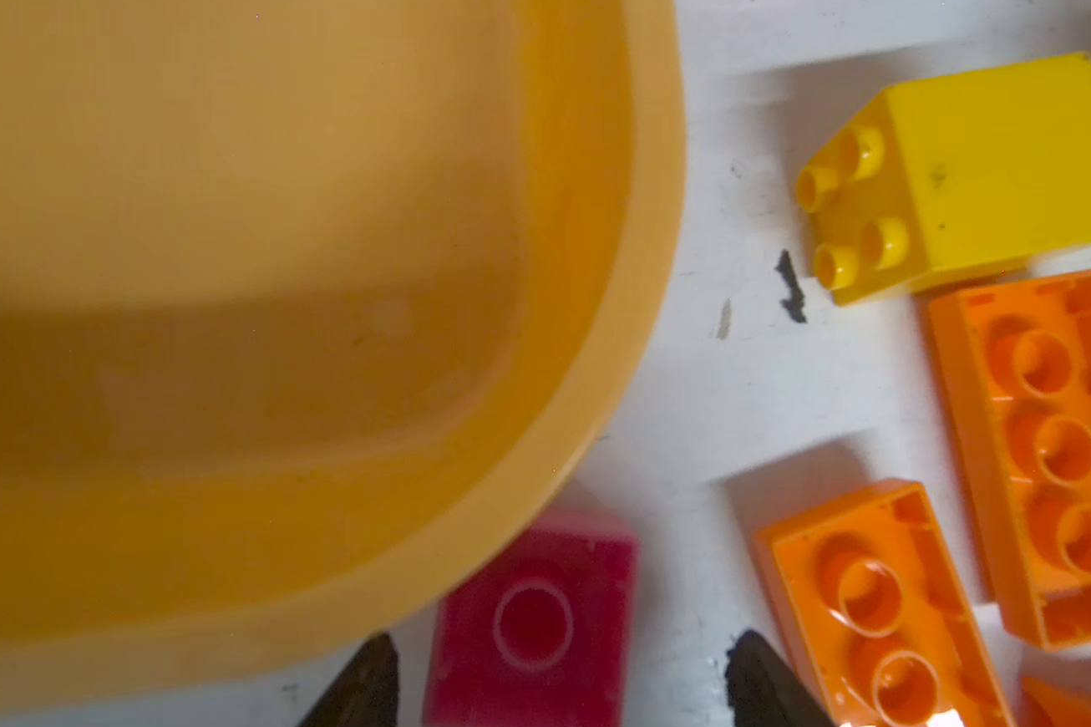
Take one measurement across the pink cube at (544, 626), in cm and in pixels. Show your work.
True span ~ 3.2 cm
Edges: (439, 613), (629, 638)
Apparent span = sqrt((629 - 439)**2 + (638 - 613)**2) = 192 px
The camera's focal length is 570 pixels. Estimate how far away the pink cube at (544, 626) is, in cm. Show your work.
Depth = focal length * true span / apparent span = 570 * 3.2 / 192 = 9.5 cm
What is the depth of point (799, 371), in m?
0.122
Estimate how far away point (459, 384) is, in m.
0.115
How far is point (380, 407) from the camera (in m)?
0.114
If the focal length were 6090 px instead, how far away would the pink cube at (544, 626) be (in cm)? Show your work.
Depth = focal length * true span / apparent span = 6090 * 3.2 / 192 = 101.5 cm
